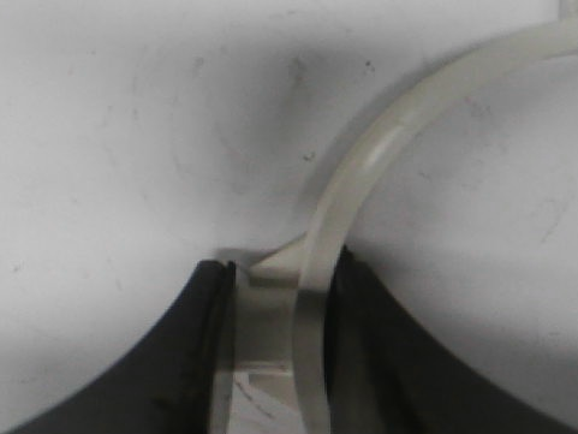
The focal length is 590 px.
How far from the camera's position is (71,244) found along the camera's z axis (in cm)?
13.2

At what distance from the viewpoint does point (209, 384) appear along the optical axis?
0.09 m

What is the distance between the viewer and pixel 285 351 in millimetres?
129

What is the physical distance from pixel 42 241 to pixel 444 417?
0.10m

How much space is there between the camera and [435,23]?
12.3 cm

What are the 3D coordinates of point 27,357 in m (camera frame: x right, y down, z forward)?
(-0.059, 0.032, 0.136)

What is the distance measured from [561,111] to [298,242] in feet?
0.20

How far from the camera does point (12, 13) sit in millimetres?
125

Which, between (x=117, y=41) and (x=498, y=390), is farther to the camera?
(x=117, y=41)

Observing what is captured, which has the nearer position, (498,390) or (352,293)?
(498,390)

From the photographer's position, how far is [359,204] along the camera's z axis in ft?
0.39

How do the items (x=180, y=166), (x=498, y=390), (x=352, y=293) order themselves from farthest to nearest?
1. (x=180, y=166)
2. (x=352, y=293)
3. (x=498, y=390)

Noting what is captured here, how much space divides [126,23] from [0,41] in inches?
1.11

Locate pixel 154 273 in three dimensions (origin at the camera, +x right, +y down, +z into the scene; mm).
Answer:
(-30, 12, 133)

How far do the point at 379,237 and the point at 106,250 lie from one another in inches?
2.38

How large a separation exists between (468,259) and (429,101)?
0.04 m

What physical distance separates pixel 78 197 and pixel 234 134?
0.123ft

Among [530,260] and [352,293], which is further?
[530,260]

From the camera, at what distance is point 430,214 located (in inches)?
5.07

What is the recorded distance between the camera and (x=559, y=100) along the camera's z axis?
124mm

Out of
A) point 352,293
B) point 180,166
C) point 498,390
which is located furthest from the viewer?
point 180,166

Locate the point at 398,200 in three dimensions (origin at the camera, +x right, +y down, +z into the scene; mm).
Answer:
(24, -4, 129)

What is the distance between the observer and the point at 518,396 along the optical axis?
0.13 metres
